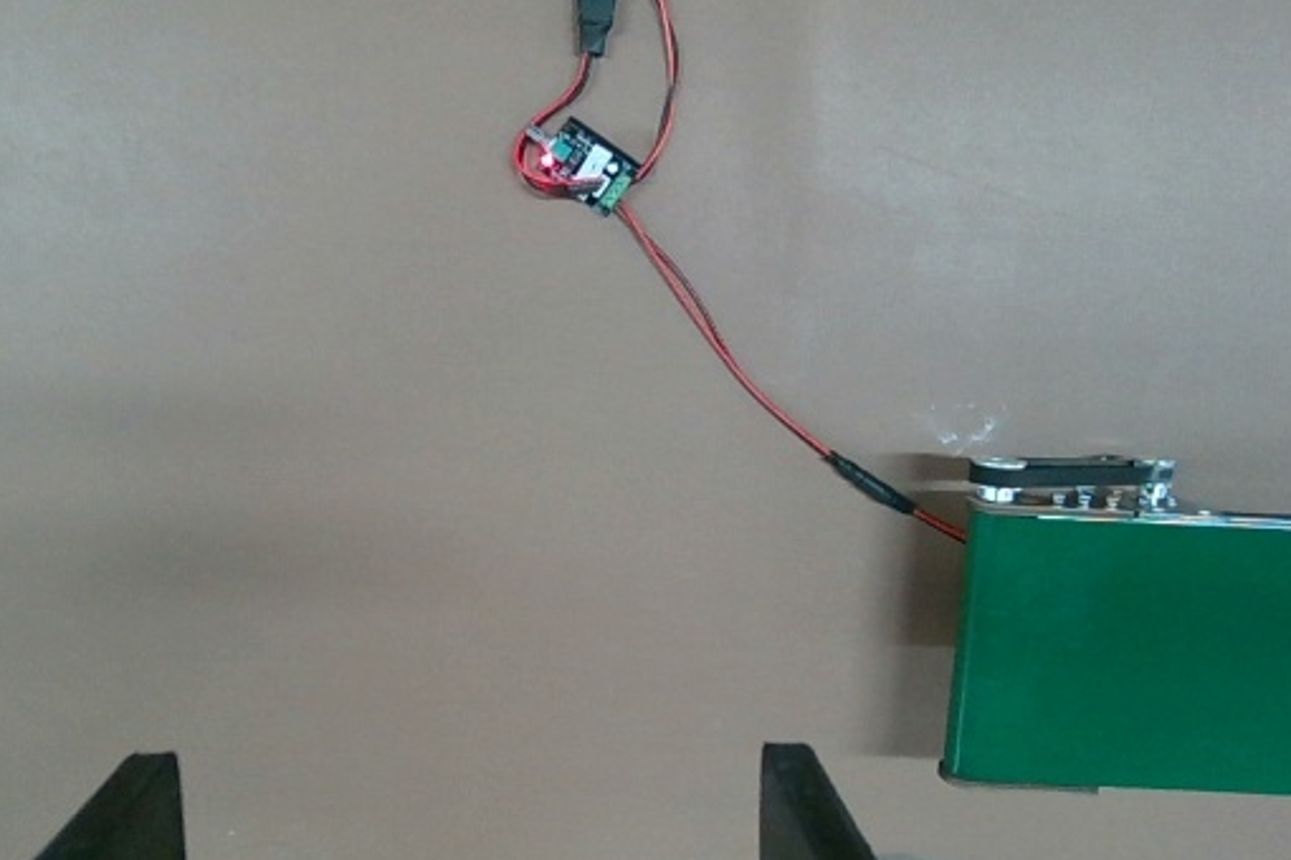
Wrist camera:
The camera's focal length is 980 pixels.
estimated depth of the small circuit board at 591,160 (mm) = 544
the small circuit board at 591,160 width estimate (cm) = 3.3
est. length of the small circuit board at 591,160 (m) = 0.050
